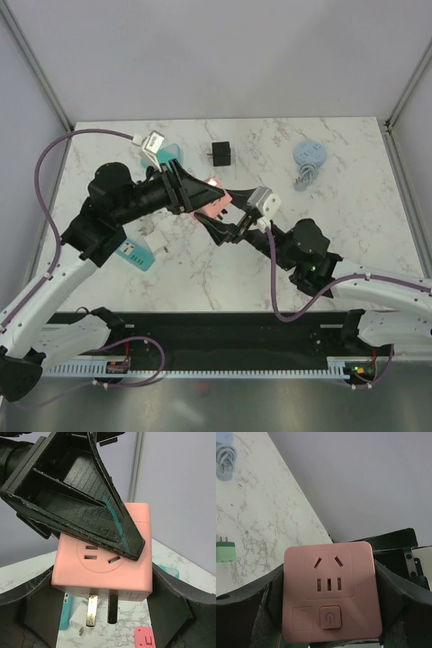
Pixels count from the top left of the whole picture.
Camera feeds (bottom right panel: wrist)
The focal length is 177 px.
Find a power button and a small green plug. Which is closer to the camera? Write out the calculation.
Power button: at (330, 617), depth ≈ 9.8 cm
Small green plug: at (223, 552), depth ≈ 39.8 cm
Comparison: 9.8 < 39.8
Closer: power button
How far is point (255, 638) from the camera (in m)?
0.073
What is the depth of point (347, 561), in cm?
11.0
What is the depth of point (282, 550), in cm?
57.2
